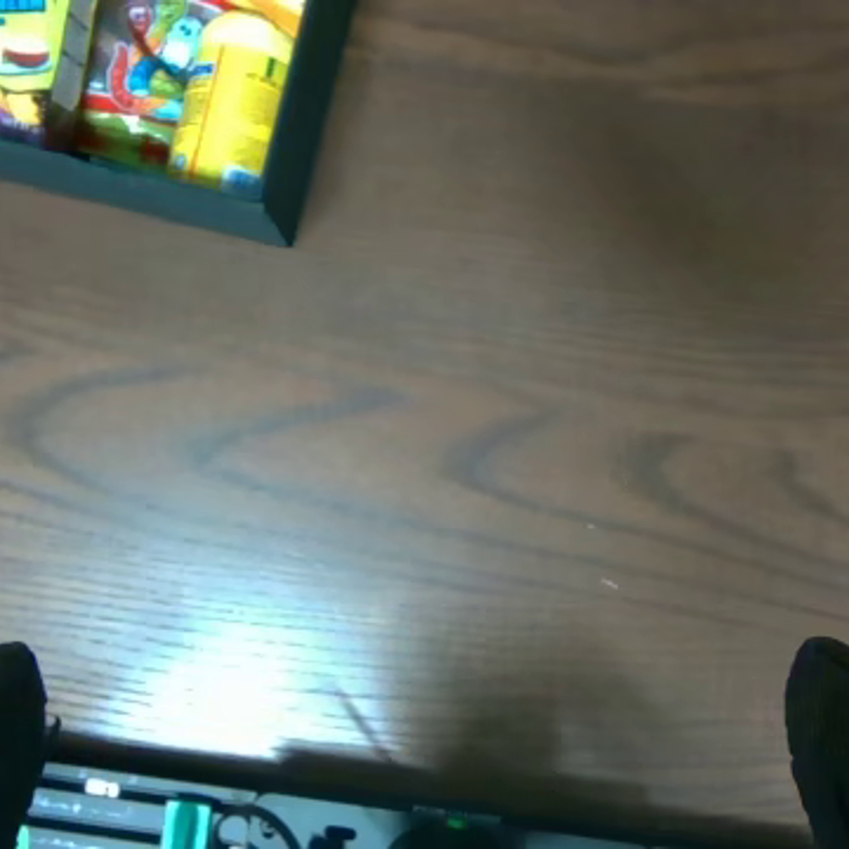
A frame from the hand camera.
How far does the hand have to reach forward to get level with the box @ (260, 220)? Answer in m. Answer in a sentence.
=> Depth-wise, along the approach, the box lies in front of the fingers by 0.304 m.
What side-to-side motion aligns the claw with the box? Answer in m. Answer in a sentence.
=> Laterally, the box lies away from the gripper tips by 0.071 m left.
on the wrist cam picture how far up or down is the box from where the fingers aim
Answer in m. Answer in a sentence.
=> For the arm to point straight at the box, its up/down shift in the gripper's own frame is 0.006 m up.
